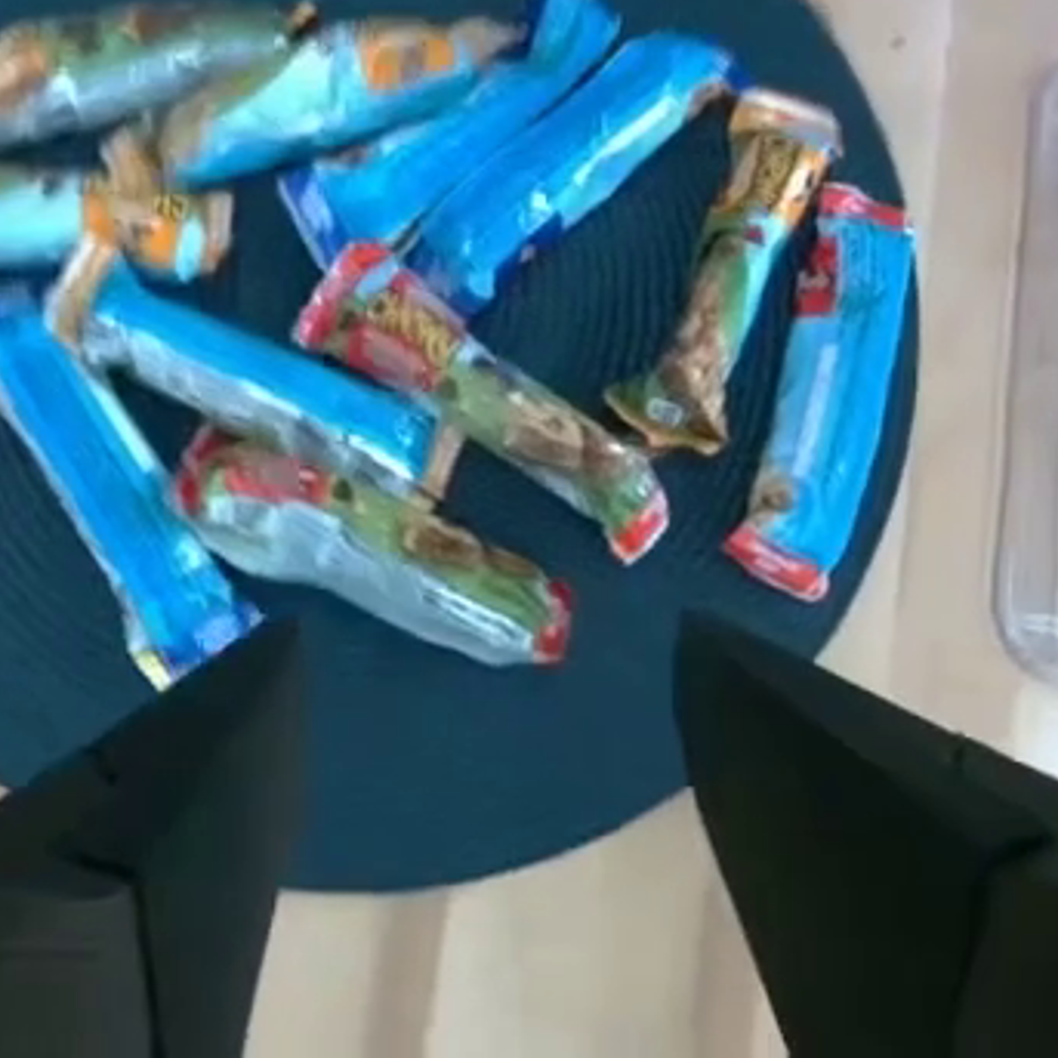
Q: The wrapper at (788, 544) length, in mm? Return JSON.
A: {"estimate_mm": 132}
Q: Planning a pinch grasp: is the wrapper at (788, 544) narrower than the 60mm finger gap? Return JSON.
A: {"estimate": true}
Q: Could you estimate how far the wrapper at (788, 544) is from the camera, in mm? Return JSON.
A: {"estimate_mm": 311}
